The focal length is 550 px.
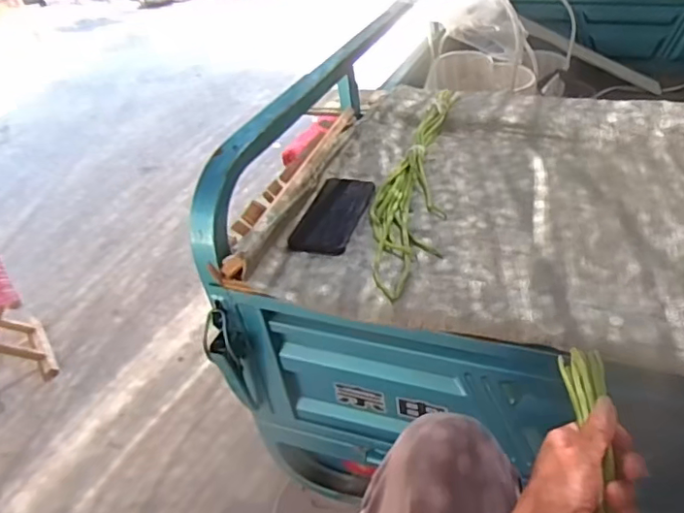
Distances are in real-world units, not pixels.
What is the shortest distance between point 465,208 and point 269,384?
1.285 feet

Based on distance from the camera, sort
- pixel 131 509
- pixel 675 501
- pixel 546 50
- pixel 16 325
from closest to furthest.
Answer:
pixel 675 501 < pixel 131 509 < pixel 546 50 < pixel 16 325

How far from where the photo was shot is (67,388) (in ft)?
5.82

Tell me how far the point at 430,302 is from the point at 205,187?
31.4 cm

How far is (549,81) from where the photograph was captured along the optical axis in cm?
154.2

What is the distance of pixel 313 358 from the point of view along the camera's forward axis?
80.3 centimetres

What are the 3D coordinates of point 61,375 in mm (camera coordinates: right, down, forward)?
(-809, 340, 1791)

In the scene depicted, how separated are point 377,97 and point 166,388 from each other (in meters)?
1.14

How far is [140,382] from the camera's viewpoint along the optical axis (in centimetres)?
175.6

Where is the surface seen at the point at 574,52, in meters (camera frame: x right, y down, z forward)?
(0.749, -0.654, 1.637)

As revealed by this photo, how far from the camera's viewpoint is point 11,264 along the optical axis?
2320 millimetres

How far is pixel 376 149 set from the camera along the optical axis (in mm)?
943

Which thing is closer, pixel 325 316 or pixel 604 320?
pixel 604 320

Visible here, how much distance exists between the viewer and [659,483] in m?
0.77

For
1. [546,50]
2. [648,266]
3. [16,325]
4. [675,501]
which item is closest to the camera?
[648,266]

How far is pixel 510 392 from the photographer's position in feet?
2.27

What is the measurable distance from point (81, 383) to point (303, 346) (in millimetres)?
1241

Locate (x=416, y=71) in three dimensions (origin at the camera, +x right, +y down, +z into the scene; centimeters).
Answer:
(19.3, -47.7, 136.5)

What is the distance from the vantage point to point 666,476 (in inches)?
30.28

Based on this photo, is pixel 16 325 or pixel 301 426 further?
pixel 16 325

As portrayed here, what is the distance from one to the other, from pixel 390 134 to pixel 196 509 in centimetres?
103.2

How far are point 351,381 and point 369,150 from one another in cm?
38.1

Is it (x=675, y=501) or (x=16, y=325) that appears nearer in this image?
(x=675, y=501)
